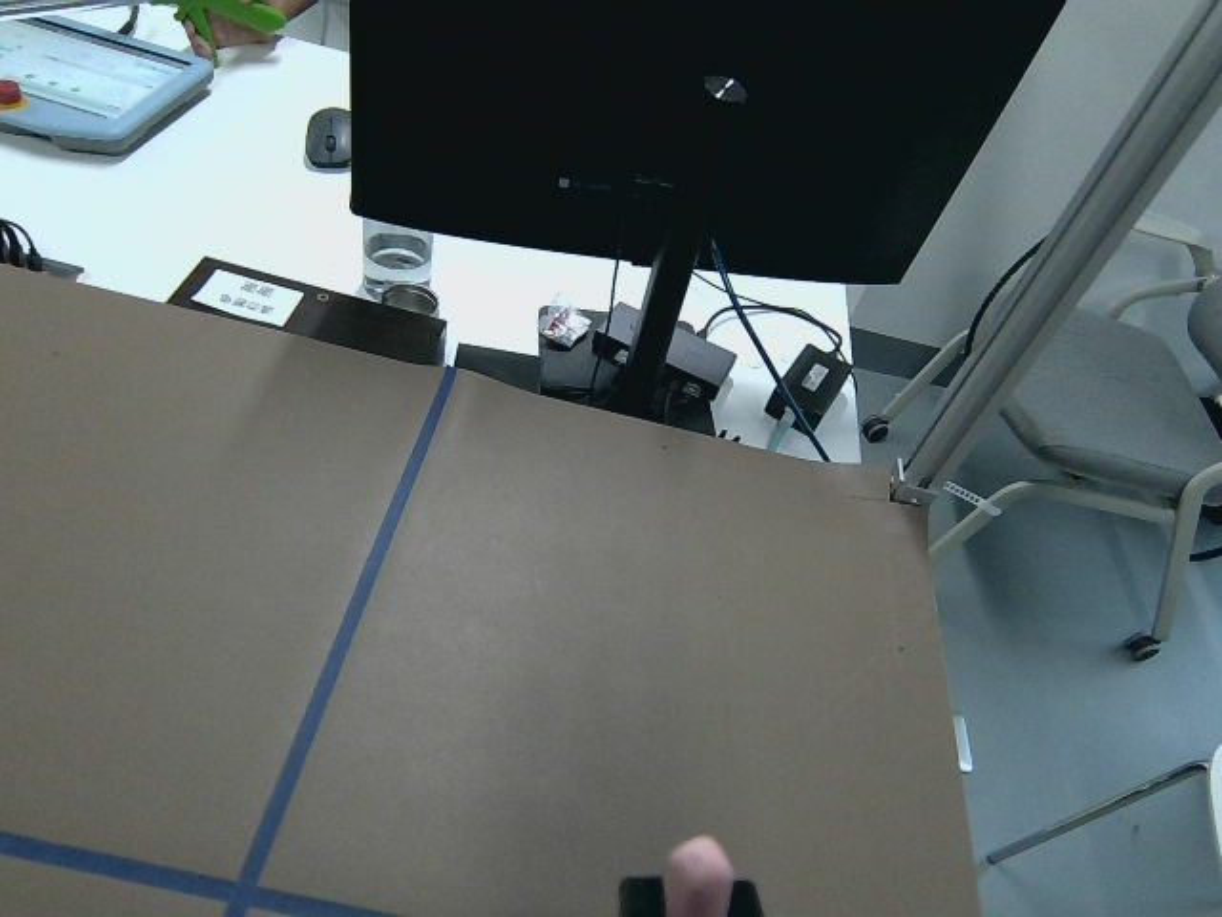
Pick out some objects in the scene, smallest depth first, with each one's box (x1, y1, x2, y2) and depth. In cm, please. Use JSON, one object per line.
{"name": "black monitor", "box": [351, 0, 1064, 416], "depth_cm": 68.4}
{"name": "black box", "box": [168, 258, 447, 367], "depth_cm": 78.2}
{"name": "clear glass cup", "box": [363, 218, 433, 302], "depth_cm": 87.7}
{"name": "black power adapter", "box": [766, 344, 853, 430], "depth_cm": 90.7}
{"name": "black computer mouse", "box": [306, 107, 351, 170], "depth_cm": 107.0}

